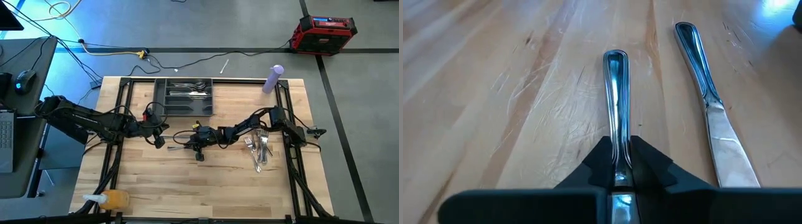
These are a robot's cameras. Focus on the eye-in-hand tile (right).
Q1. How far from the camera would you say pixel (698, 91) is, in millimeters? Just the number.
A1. 156

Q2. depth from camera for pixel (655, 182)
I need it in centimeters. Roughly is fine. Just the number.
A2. 7

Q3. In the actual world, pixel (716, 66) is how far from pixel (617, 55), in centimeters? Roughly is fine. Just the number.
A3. 9

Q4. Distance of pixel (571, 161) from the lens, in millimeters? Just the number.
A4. 119

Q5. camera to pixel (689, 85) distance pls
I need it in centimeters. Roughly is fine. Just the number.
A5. 16

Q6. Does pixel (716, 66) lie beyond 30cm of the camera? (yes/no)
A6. no

